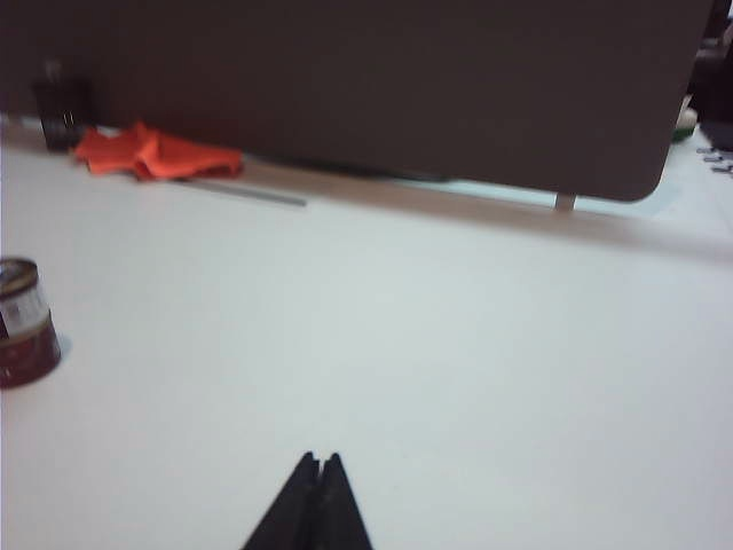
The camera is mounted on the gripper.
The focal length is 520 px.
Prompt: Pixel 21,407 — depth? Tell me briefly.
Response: The image puts pixel 21,407 at a depth of 0.344 metres.

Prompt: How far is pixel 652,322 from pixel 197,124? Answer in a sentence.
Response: Taking depth into account, pixel 652,322 and pixel 197,124 are 0.714 metres apart.

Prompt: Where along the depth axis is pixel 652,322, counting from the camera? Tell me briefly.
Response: Pixel 652,322 has a depth from the camera of 0.459 metres.

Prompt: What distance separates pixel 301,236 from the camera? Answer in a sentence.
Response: In this image, the depth of pixel 301,236 is roughly 0.597 metres.

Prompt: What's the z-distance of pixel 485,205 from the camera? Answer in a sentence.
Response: From where the picture was taken, pixel 485,205 is about 0.709 metres away.

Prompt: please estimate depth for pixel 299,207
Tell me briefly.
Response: The range from the camera to pixel 299,207 is 0.679 metres.

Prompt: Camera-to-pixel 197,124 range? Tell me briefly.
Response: Pixel 197,124 has a depth from the camera of 0.846 metres.

